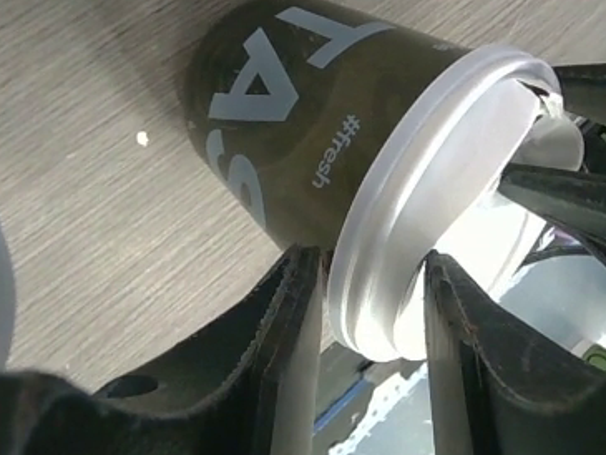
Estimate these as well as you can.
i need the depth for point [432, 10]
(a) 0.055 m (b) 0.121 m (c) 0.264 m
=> (c)
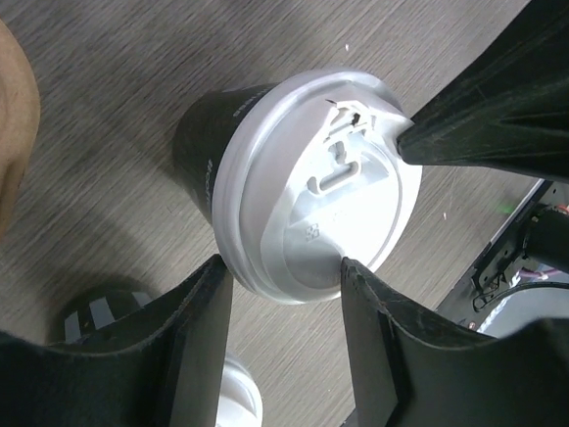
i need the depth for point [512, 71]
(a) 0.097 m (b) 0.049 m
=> (a)
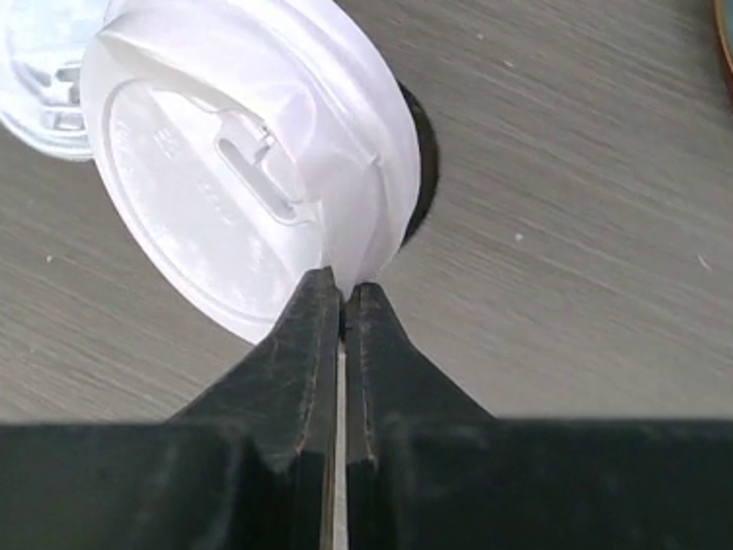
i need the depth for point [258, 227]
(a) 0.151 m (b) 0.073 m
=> (a)
